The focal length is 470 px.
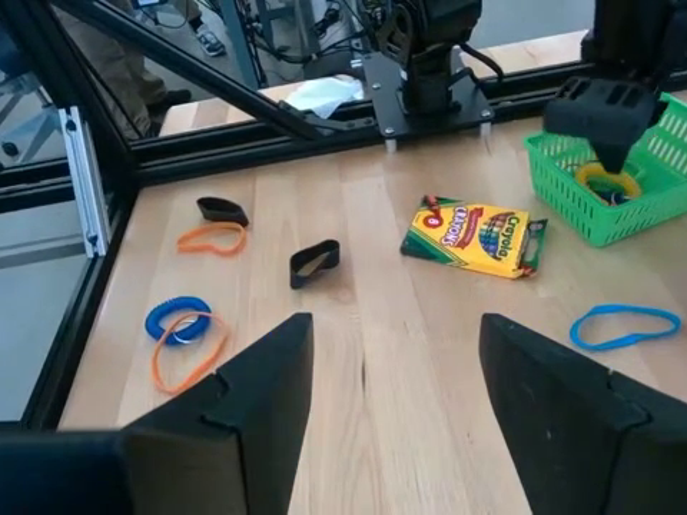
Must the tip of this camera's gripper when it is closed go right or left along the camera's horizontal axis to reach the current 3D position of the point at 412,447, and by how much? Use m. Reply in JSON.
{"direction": "right", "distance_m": 0.031}

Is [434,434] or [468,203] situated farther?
[468,203]

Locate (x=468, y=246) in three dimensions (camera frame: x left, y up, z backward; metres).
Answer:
(-0.107, 0.009, -0.391)

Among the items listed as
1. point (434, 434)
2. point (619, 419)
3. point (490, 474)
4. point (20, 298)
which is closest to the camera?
point (619, 419)

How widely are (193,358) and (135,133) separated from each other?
0.350 meters

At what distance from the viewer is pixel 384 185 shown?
1.583 ft

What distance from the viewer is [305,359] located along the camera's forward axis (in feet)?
0.291

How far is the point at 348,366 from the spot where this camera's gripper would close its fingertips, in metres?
0.244

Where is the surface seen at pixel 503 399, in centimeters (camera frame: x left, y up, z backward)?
(-3.2, -2.9, -9.3)

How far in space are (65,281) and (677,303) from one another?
6.038 feet

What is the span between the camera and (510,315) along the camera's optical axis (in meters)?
0.351

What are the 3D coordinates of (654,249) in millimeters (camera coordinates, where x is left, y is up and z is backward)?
(-255, 7, -370)

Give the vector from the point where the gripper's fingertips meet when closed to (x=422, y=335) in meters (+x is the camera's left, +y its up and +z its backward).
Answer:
(-0.046, -0.041, -0.243)

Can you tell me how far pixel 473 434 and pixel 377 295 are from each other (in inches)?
5.25

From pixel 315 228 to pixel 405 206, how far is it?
0.091 meters

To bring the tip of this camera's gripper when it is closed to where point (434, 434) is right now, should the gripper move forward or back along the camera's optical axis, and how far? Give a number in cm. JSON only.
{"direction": "forward", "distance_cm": 19.1}

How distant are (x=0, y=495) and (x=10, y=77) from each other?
2408mm

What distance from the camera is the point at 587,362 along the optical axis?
0.258 feet

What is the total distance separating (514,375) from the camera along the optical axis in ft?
0.290

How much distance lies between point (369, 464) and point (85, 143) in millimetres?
413

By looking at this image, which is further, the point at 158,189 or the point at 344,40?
the point at 344,40

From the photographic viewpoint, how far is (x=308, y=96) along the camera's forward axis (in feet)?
1.991

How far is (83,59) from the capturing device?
0.462 metres

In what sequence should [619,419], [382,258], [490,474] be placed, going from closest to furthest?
[619,419] → [490,474] → [382,258]

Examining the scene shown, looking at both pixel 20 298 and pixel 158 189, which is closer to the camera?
pixel 158 189

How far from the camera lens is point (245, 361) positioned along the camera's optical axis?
7.7cm

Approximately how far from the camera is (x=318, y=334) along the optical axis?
369 mm
